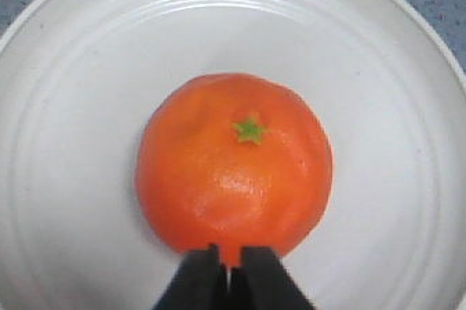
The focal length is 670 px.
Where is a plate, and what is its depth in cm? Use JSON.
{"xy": [170, 8], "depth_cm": 29.6}
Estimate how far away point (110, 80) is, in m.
0.287
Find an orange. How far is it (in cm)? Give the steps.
Pixel: (235, 152)
Opposite edges: (141, 143), (328, 194)
Size in pixels = sqrt((328 - 141)^2 + (194 - 143)^2) = 194 px
True size: about 6.7 cm
Depth = focal length * true size / size in pixels = 670 * 6.7 / 194 = 23.1 cm
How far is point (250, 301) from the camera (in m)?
0.103
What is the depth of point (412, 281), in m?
0.265
